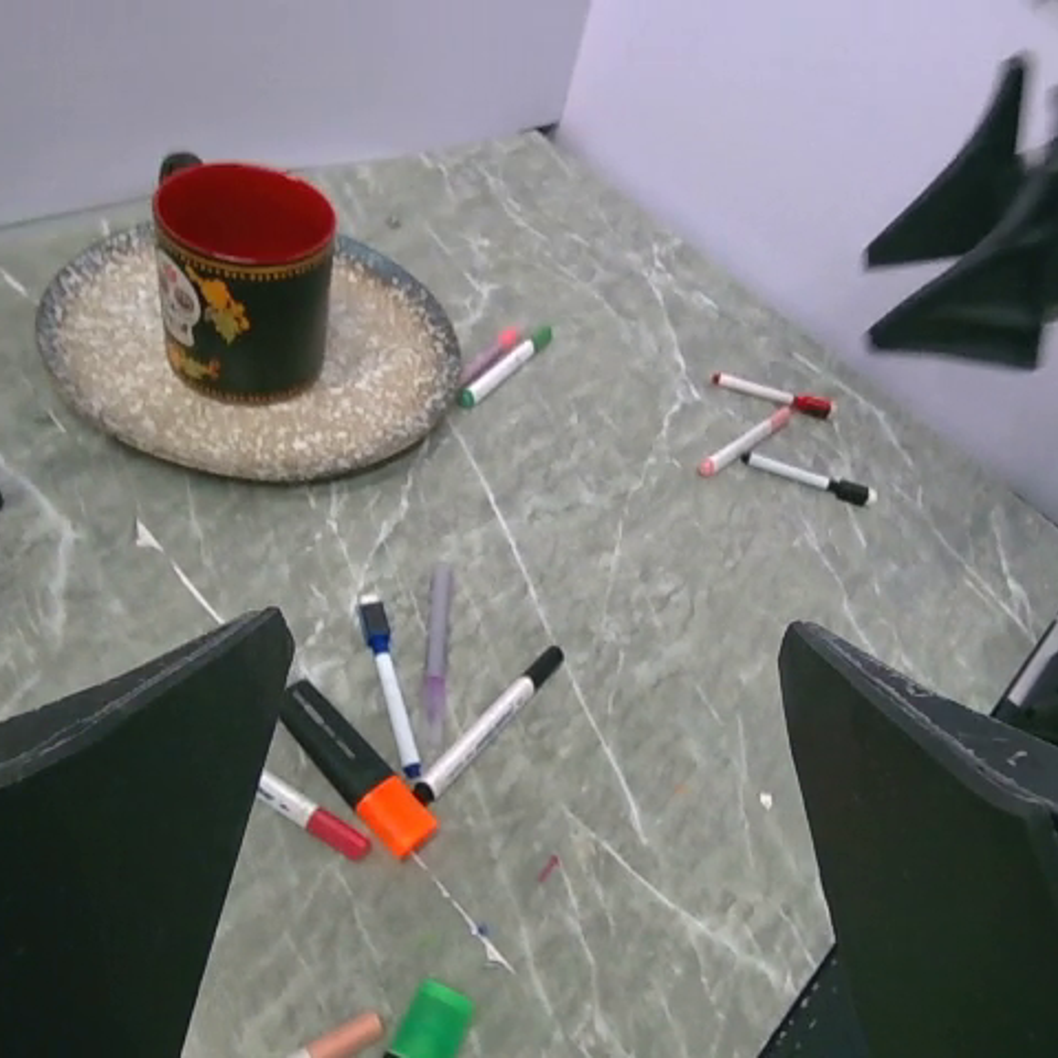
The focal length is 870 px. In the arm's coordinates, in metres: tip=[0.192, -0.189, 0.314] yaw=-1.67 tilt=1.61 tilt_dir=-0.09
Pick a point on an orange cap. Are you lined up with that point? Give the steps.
Orange cap: at (400, 821)
Where the gripper would land if lowered straight down: (363, 1024)
Gap right in the picture ~ 0.002 m
Gap up in the picture ~ 0.087 m
Picture right, in the arm's axes = (cos(yaw), sin(yaw)) = (cos(-1.67), sin(-1.67)) = (-0.099, -0.995)
Picture up, in the arm's axes = (-sin(yaw), cos(yaw)) = (0.995, -0.099)
Move = gap right * picture right + gap up * picture up = 0.002 * (-0.099, -0.995) + 0.087 * (0.995, -0.099) = (0.086, -0.011) m
Goal = tip + move = (0.192, -0.189) + (0.086, -0.011) = (0.278, -0.200) m
Length of the move = sqrt(0.086**2 + (-0.011)**2) = 0.087 m
Lined up (within 0.02 m)? 0.087 >= 0.02, so no
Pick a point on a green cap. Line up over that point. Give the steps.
Green cap: at (433, 1026)
Where the gripper would land if lowered straight down: (363, 1024)
Gap right in the picture ~ 0.029 m
Gap up in the picture ~ 0.000 m
Picture right, in the arm's axes = (cos(yaw), sin(yaw)) = (cos(-1.67), sin(-1.67)) = (-0.099, -0.995)
Picture up, in the arm's axes = (-sin(yaw), cos(yaw)) = (0.995, -0.099)
Move = gap right * picture right + gap up * picture up = 0.029 * (-0.099, -0.995) + 0.000 * (0.995, -0.099) = (-0.003, -0.029) m
Goal = tip + move = (0.192, -0.189) + (-0.003, -0.029) = (0.189, -0.218) m
Length of the move = sqrt((-0.003)**2 + (-0.029)**2) = 0.029 m
Already lined up (within 0.02 m)? 0.029 >= 0.02, so no
